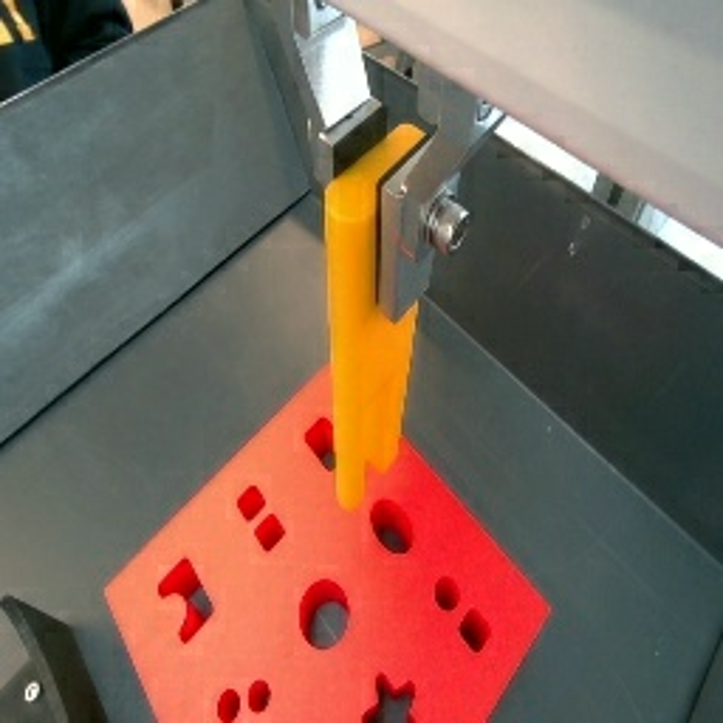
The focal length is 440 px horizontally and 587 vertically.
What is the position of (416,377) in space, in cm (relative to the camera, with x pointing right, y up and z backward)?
(6.5, -1.2, -45.2)

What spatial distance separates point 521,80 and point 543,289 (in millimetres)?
358

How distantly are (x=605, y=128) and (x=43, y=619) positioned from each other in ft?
1.349

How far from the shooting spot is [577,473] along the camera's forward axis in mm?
400

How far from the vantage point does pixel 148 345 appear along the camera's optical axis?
1.584 feet

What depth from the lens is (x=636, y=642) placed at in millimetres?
338

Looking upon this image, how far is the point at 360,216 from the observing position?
122mm

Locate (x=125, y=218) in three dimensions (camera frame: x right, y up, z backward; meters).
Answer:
(-0.243, 0.114, -0.467)

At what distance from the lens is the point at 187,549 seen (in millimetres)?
333

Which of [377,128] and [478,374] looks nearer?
[377,128]

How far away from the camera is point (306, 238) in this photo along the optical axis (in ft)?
1.793

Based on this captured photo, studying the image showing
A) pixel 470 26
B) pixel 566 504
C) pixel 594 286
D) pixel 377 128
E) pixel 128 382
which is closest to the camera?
pixel 470 26

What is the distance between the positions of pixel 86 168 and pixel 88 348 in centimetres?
13.9

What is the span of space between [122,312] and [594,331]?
0.470 metres

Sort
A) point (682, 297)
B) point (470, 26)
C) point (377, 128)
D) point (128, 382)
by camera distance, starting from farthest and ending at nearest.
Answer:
1. point (128, 382)
2. point (682, 297)
3. point (377, 128)
4. point (470, 26)

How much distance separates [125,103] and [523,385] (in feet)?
1.513

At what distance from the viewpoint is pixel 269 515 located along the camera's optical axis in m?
0.344

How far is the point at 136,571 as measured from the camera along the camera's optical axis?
0.327 m

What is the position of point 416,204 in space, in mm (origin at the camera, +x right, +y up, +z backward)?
(16, 30, -114)

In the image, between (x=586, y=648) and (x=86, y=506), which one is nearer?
(x=586, y=648)

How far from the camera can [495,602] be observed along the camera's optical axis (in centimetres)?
30.9

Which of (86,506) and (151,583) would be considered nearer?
(151,583)

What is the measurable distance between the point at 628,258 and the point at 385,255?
293 millimetres
